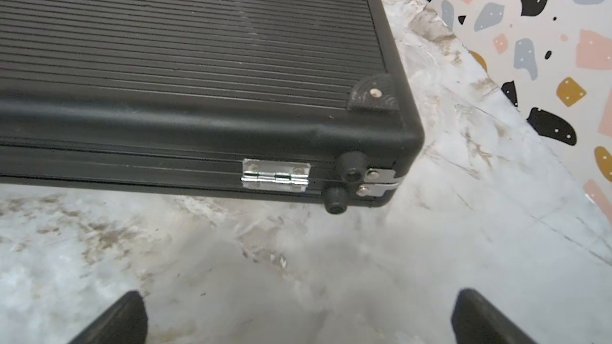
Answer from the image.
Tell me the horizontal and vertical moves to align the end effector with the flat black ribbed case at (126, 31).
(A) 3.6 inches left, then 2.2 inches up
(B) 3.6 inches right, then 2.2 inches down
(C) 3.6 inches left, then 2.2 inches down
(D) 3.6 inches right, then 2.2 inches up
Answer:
A
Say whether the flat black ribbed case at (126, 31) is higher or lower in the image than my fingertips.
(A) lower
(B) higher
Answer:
B
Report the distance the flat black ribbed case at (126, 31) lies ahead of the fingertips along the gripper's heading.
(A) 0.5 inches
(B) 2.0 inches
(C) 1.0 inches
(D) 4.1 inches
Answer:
D
